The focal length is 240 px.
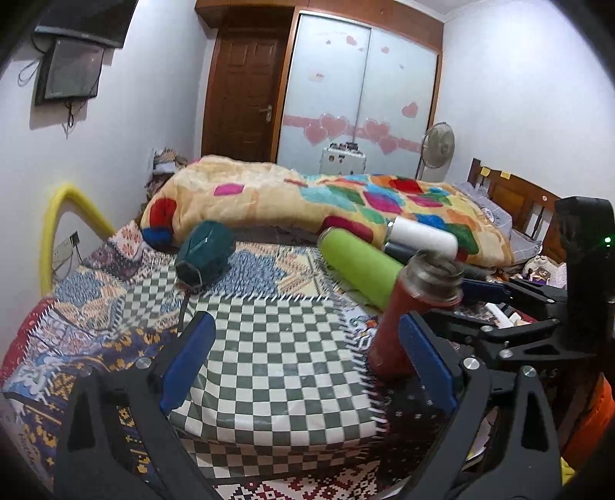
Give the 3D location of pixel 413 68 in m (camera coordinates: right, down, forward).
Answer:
(1.040, -1.780, 1.676)

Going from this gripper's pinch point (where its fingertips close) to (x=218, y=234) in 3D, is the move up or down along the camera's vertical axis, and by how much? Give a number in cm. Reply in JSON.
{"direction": "up", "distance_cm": 5.3}

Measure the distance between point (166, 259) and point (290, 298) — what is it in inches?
14.60

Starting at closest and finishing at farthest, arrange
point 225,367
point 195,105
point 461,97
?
point 225,367, point 461,97, point 195,105

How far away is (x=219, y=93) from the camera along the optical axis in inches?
85.62

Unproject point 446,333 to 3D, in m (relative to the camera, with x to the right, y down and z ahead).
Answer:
(0.086, 0.054, 0.123)

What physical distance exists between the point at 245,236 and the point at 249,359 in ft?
1.478

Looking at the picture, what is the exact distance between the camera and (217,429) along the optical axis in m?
0.135

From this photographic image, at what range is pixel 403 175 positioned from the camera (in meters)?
2.220

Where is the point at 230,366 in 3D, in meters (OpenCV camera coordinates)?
(-0.074, 0.114, 0.198)

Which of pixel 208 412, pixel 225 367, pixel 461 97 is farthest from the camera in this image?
pixel 461 97

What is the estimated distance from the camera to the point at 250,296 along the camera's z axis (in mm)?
299

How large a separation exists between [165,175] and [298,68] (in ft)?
4.863

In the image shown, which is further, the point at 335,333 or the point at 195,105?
the point at 195,105

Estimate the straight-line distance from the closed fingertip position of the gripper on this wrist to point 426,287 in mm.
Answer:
91

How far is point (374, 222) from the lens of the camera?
2.360 ft

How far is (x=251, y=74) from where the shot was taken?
2106 mm

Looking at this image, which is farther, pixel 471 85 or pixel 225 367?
pixel 471 85

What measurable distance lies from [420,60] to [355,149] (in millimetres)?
1304

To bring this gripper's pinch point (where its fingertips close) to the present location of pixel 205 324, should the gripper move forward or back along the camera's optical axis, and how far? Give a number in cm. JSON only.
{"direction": "back", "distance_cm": 3.1}

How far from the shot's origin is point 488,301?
0.163 m

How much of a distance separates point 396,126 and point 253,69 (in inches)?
67.33

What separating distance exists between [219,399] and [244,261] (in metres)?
0.244

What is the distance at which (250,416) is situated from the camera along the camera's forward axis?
152 millimetres

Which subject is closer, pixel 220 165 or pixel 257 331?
pixel 257 331

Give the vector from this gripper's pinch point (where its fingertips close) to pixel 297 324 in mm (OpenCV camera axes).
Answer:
(-12, 55, 134)

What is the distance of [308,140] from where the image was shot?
6.667 ft
